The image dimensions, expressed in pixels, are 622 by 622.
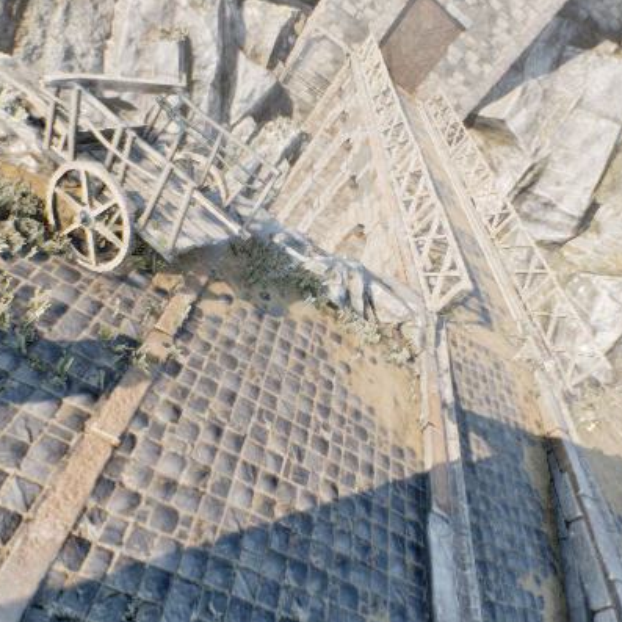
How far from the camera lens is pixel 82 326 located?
18.0 ft

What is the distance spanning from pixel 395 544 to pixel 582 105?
26.7 m

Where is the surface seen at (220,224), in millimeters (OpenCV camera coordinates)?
(-1105, -1105, 6388)

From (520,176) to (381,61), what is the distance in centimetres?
1123

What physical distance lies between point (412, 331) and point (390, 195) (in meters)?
5.27

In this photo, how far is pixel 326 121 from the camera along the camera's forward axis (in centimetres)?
2249

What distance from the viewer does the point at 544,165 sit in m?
25.3

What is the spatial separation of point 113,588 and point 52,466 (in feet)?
3.58

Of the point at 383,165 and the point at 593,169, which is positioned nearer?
the point at 383,165

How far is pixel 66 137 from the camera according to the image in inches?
225

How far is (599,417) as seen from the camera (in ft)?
36.9

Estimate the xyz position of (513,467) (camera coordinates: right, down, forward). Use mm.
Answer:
(3724, 2833, 9044)

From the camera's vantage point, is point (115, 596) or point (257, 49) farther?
point (257, 49)

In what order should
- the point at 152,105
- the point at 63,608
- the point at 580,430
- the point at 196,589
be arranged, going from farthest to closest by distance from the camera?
the point at 152,105
the point at 580,430
the point at 196,589
the point at 63,608

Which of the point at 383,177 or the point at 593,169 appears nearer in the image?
the point at 383,177

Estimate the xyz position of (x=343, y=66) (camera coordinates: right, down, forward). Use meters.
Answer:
(1.65, -11.85, 23.30)

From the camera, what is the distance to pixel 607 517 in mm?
8866

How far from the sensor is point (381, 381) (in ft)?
25.5

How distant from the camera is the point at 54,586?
13.2 ft

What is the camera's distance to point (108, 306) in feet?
19.2

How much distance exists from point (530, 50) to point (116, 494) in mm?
28278

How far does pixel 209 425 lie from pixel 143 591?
64.5 inches

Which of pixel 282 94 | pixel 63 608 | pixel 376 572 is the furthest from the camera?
pixel 282 94
